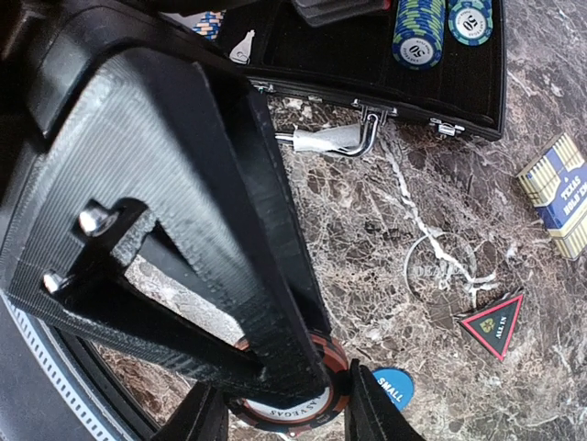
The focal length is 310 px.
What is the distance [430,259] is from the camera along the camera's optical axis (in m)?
0.23

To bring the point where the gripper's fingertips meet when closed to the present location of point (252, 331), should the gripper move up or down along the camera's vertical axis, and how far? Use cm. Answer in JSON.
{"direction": "up", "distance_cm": 2.9}

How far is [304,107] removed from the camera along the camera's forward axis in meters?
0.25

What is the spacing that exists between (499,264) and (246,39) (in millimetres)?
294

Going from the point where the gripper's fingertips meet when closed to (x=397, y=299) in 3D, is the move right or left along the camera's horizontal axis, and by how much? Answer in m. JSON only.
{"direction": "right", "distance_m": 0.090}

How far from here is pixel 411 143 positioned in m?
0.23

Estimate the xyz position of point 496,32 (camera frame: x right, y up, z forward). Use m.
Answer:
(0.178, 0.158, 0.190)

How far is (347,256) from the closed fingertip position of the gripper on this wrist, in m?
0.16

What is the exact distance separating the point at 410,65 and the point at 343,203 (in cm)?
12.7

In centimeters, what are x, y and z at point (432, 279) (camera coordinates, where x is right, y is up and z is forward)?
(11.6, -4.6, 22.7)

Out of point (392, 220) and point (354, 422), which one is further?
point (392, 220)

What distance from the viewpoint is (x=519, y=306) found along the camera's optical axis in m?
0.21

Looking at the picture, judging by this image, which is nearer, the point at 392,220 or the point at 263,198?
the point at 263,198

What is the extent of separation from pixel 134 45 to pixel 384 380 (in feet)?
0.90

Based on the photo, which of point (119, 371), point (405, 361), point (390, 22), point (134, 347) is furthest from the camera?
point (119, 371)

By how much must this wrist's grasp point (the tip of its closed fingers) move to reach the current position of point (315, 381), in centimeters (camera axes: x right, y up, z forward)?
(0.7, 1.2, -2.2)

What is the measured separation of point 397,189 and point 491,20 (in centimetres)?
17.2

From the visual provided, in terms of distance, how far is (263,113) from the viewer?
0.08 metres

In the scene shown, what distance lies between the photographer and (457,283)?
223 mm

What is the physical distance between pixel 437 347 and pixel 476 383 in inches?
2.36

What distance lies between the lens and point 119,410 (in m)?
0.29

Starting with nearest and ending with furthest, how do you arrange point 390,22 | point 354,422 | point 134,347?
point 134,347 → point 354,422 → point 390,22

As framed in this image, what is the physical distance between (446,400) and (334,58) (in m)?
0.31

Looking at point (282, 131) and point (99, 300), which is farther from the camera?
point (282, 131)

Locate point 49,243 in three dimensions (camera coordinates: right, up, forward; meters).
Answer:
(-0.043, -0.004, 0.046)

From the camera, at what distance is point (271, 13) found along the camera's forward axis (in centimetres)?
23.0

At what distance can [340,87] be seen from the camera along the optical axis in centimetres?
21.1
